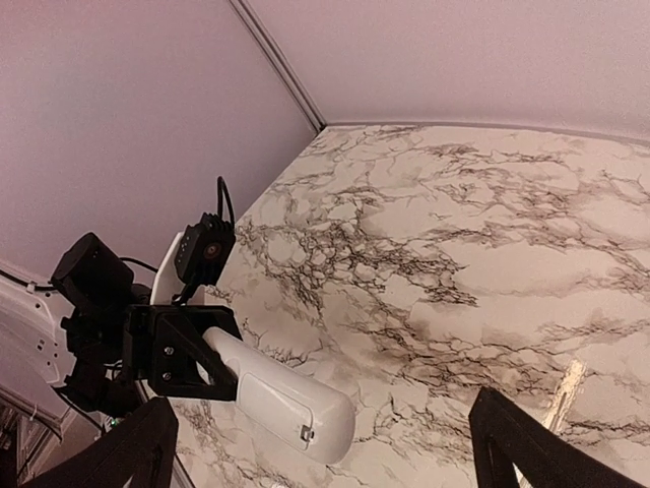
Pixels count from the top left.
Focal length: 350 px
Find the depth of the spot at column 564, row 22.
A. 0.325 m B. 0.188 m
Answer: A
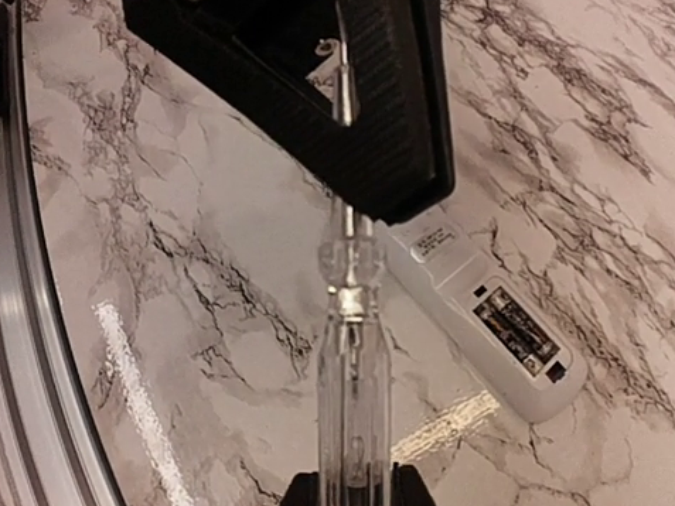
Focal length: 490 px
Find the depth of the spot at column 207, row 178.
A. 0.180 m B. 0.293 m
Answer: B
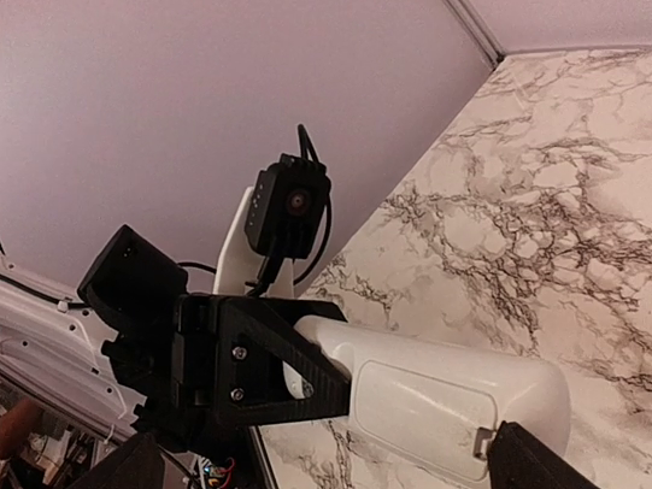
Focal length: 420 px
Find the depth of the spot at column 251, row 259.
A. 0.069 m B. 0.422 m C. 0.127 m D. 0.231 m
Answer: D
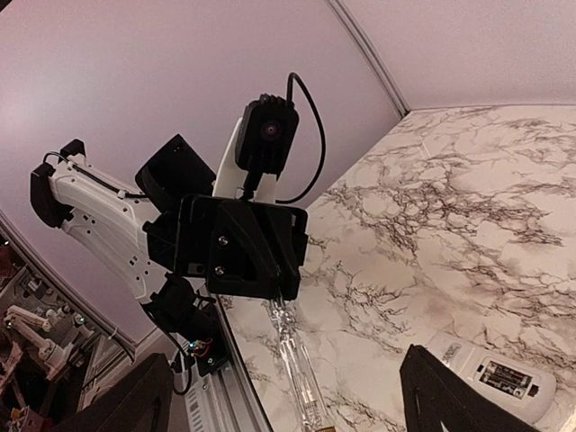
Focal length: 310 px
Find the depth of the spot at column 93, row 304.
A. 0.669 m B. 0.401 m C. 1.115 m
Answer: A
